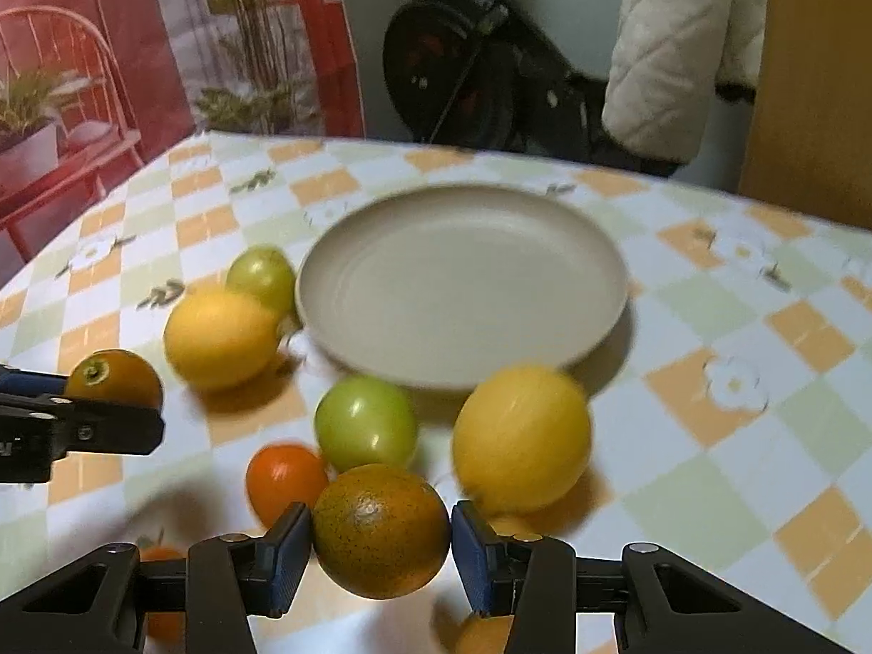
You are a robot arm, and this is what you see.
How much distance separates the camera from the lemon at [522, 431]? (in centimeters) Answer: approximately 19.5 cm
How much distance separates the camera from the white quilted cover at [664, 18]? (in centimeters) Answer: approximately 51.7 cm
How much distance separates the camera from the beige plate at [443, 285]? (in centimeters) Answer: approximately 32.8 cm
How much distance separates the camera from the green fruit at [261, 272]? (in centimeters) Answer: approximately 30.8 cm
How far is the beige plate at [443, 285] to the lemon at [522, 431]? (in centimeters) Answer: approximately 15.6 cm
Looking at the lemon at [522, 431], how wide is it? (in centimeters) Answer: approximately 5.6 cm
